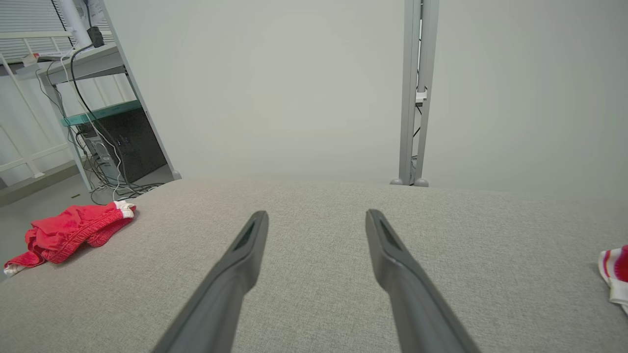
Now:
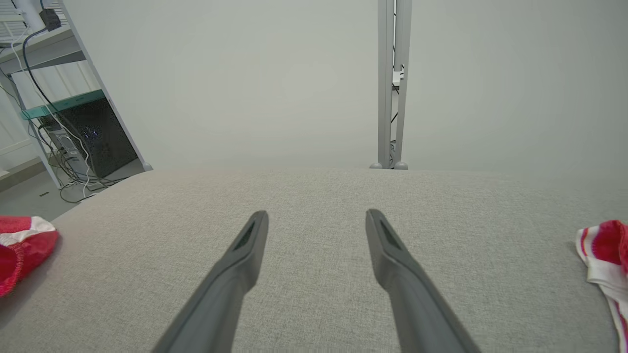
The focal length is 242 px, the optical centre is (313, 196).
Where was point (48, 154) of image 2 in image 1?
[82, 158]
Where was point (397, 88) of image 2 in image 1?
[420, 105]
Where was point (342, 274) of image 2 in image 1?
[371, 283]
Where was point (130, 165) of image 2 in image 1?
[158, 172]
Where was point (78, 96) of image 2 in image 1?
[114, 106]
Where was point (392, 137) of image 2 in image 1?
[414, 153]
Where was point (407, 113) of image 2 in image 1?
[429, 131]
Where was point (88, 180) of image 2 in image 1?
[118, 185]
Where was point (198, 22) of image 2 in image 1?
[234, 44]
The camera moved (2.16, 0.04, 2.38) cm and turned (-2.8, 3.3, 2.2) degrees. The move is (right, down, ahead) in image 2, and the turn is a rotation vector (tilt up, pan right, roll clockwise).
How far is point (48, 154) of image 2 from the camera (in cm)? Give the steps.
In image 1: (82, 158)
Lens distortion: too large to triangulate
Depth ≈ 152.7 cm
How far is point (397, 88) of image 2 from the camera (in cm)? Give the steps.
In image 1: (420, 105)
Lens distortion: small
With the camera's turn undone = (420, 105) rotated by (2.8, -3.3, -2.2) degrees = (402, 90)
Shift in x = 402 - 397 = 5 px, too small to triangulate
Depth ≈ 60.7 cm
